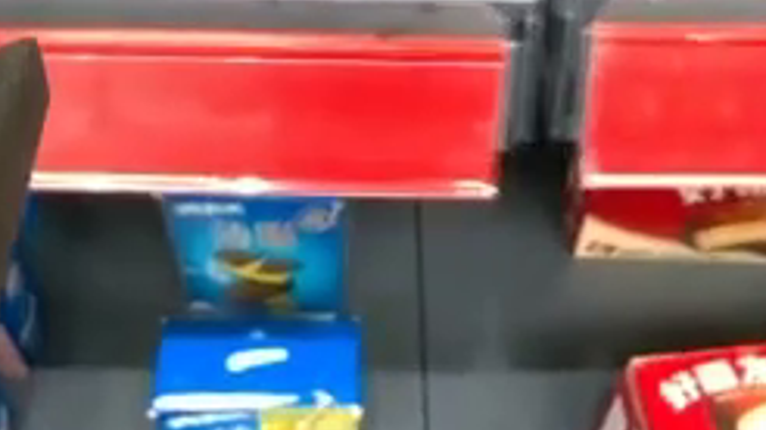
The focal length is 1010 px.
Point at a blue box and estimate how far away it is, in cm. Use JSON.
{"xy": [253, 409], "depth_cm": 46.5}
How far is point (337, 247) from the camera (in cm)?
55.1
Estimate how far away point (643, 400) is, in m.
0.48
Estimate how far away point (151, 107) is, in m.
0.24
